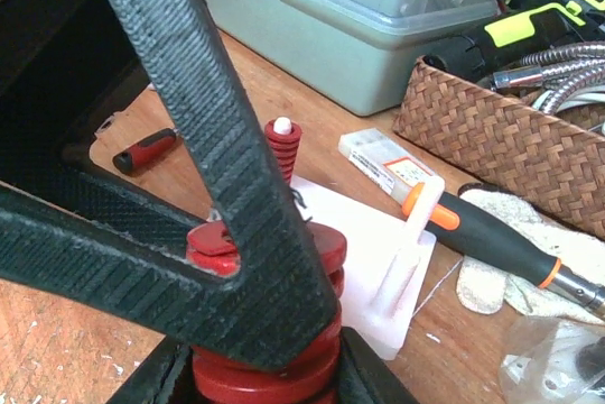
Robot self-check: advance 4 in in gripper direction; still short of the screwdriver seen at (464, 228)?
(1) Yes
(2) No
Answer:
1
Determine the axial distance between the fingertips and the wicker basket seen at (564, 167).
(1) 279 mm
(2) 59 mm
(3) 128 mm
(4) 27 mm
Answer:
1
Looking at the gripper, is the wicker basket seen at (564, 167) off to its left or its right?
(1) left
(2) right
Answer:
2
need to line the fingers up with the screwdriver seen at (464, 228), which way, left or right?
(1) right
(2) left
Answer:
1
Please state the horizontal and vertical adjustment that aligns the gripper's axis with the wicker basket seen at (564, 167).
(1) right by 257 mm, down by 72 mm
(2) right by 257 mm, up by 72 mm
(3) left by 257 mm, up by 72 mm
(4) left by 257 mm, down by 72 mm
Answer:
1
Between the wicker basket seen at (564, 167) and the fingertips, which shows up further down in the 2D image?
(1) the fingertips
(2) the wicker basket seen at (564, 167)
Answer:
1
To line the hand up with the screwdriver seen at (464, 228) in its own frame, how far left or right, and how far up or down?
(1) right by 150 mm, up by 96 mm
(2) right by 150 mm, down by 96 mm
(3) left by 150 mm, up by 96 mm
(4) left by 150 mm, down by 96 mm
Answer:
2
